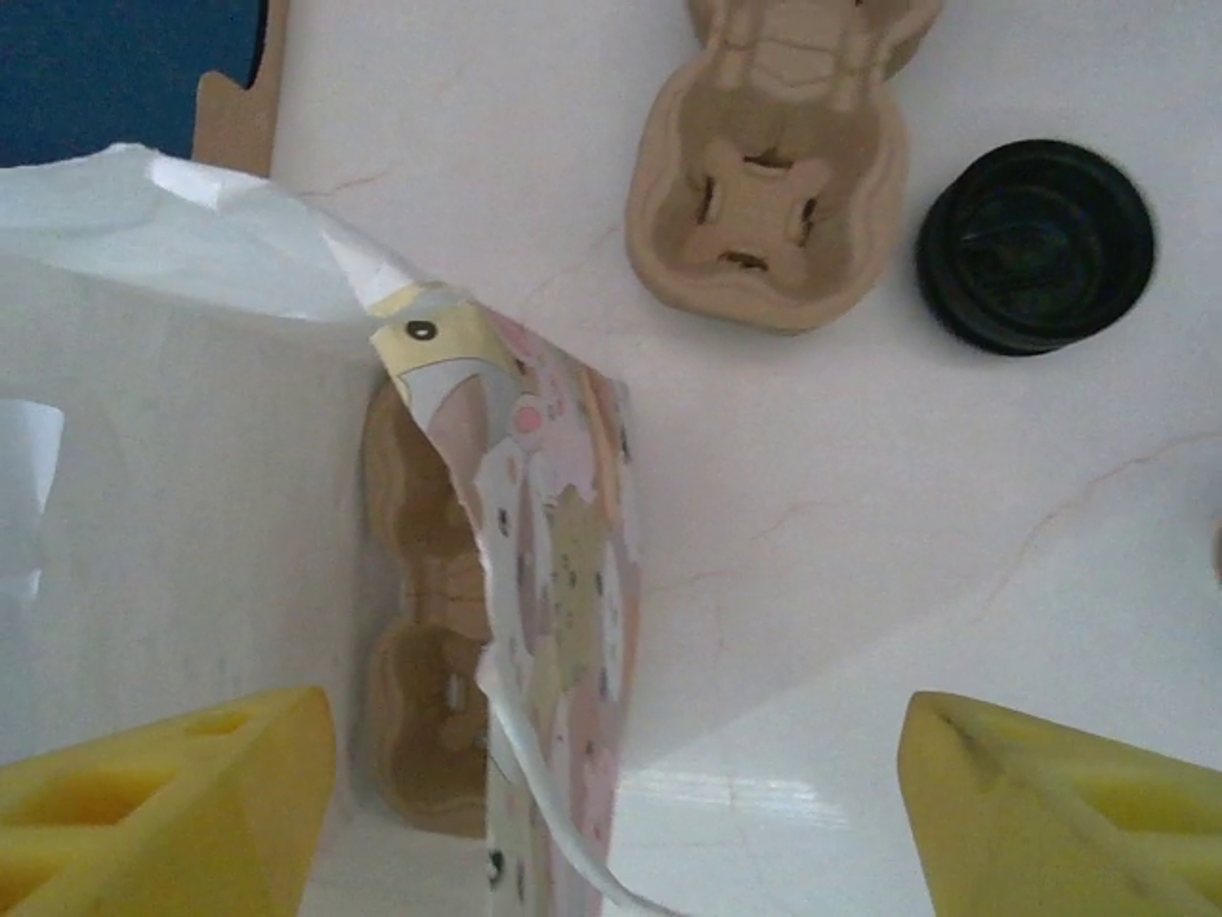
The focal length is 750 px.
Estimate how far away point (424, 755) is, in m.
0.345
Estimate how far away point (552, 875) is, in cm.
14.3
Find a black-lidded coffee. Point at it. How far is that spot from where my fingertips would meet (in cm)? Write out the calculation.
Where the fingertips would meet: at (618, 727), depth: about 9.4 cm
Black-lidded coffee: at (1035, 243), depth: about 33.2 cm
Forward = object depth - fingertip depth = 33.2 - 9.4 = 23.8 cm
Right of the fingertips: about 19.0 cm
Down from the fingertips: about -13.0 cm
Total distance = sqrt(forward^2 + right^2 + down^2) = sqrt(23.8^2 + 19.0^2 + (-13.0)^2) = 33.1 cm
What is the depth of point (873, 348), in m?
0.365
